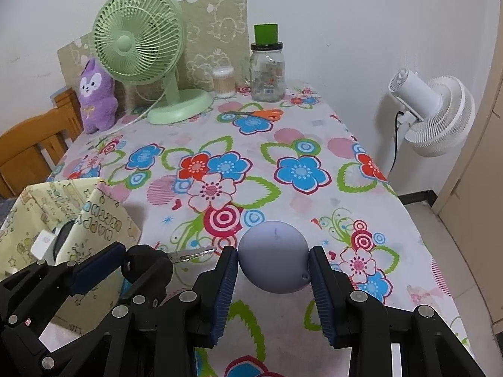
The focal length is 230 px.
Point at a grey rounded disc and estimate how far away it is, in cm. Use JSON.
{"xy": [273, 251], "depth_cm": 11.8}
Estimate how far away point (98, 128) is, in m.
0.479
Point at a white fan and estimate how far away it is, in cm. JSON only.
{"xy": [438, 120], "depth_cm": 49.9}
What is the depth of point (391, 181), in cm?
105.8
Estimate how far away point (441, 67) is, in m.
0.596
